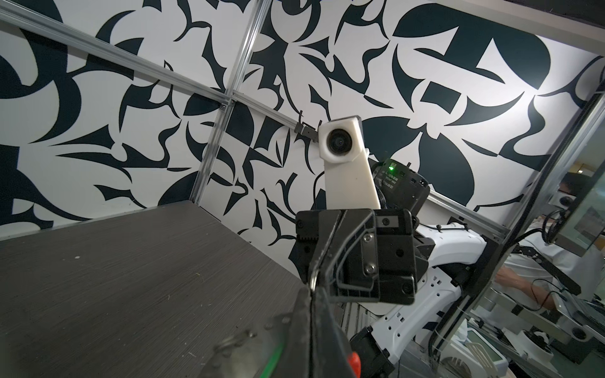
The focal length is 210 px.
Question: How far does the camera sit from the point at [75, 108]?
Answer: Roughly 47.1 cm.

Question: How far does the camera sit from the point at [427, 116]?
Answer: Roughly 66.0 cm.

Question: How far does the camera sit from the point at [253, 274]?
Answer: Roughly 66.0 cm.

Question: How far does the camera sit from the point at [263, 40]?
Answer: Roughly 80.2 cm.

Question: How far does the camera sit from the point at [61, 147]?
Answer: Roughly 47.9 cm.

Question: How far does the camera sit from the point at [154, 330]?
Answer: Roughly 40.9 cm.

